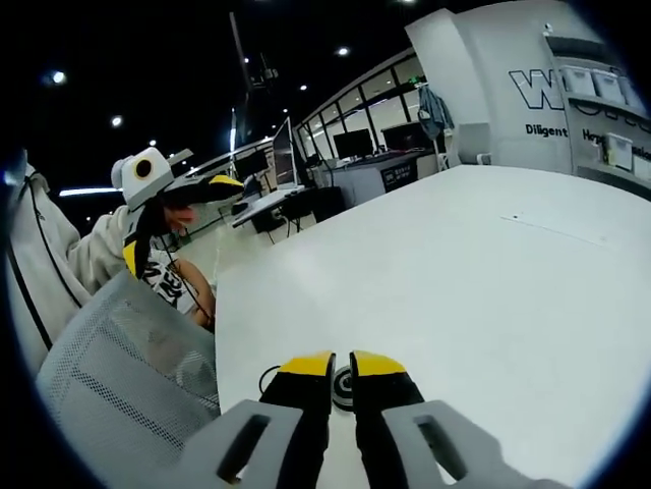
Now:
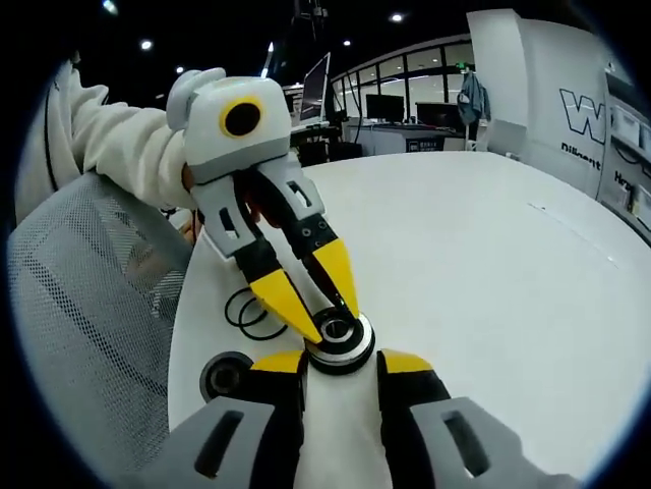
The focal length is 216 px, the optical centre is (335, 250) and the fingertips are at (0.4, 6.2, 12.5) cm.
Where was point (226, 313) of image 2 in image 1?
[260, 386]
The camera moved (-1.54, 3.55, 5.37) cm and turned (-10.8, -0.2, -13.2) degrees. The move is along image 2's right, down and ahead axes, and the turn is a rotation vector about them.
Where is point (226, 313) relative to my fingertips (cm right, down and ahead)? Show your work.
Same point in image 1: (260, 386)
Lens distortion: too large to triangulate
Estimated depth ~ 15.9 cm
Right of the camera ~ -9.2 cm
Down from the camera ~ 5.3 cm
Offset = (right, down, depth) - fingertips = (-9.2, 5.3, 15.9) - (0.4, 6.2, 12.5) = (-9.6, -0.9, 3.4) cm
Between the fingers? no
